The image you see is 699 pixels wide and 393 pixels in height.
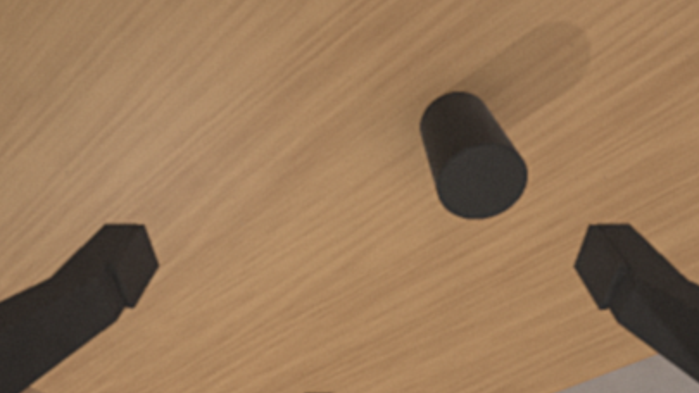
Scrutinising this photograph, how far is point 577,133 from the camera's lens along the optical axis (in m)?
0.24

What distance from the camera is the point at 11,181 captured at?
10.64 inches

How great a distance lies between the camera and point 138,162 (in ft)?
0.85

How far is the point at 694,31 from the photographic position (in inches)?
8.25

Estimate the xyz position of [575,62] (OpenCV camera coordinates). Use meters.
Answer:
(0.121, -0.072, 0.220)

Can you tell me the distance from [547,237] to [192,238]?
0.25 meters

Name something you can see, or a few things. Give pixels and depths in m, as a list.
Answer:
- cylinder (472,157): 0.177 m

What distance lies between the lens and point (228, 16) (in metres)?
0.21

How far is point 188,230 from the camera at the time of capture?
0.29m

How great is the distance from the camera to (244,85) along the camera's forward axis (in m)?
0.23

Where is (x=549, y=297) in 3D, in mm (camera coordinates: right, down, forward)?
(153, 77, 316)

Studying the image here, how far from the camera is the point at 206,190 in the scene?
0.887 feet
